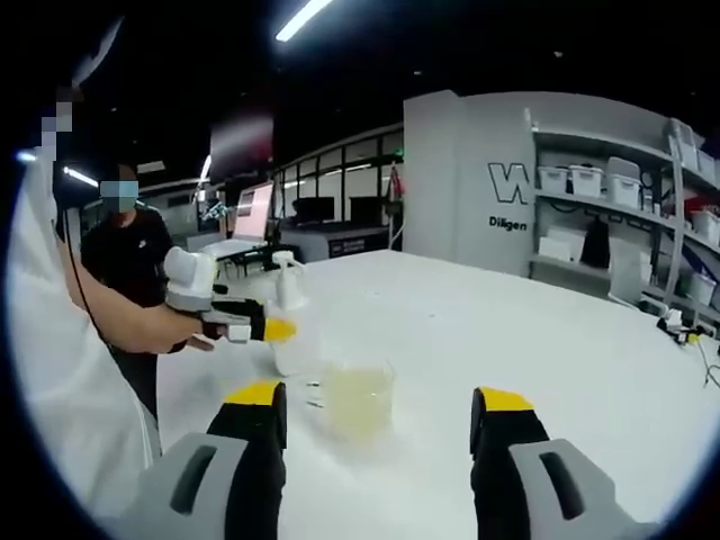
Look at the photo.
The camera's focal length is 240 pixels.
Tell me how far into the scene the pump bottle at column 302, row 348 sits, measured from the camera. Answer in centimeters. 35.0 cm.
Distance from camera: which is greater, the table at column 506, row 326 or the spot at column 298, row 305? The table at column 506, row 326.
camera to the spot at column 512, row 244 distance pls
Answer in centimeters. 213.2 cm.
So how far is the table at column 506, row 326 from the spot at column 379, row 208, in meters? 2.870 m.
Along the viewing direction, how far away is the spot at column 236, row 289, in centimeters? 76.7 cm.
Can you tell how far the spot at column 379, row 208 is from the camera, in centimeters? 316.7 cm.
